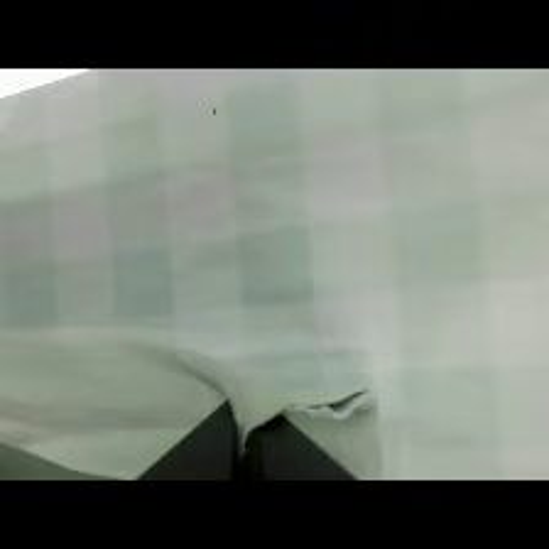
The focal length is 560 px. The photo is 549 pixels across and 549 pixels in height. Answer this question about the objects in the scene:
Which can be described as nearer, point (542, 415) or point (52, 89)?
point (542, 415)

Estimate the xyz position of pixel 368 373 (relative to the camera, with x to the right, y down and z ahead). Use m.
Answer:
(0.062, 0.033, 0.269)

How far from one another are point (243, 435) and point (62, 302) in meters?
0.18

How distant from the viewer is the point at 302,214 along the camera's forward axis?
28.0 cm

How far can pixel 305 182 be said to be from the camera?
0.28m

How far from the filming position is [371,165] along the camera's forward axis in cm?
26.8

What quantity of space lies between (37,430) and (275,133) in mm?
211

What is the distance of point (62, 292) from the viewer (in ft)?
1.09

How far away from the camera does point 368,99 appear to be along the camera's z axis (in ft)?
0.88

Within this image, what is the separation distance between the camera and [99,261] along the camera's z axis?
32.4cm

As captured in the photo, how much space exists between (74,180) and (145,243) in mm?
62

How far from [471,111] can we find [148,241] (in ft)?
0.57

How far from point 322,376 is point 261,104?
142mm

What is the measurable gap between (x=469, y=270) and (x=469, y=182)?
4.0cm

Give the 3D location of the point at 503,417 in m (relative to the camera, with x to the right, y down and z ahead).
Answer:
(0.117, 0.050, 0.248)

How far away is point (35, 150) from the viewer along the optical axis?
339mm

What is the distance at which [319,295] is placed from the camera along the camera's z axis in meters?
0.28

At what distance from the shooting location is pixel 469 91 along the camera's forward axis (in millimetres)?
254

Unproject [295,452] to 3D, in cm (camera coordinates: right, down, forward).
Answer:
(1.5, 3.8, 14.6)
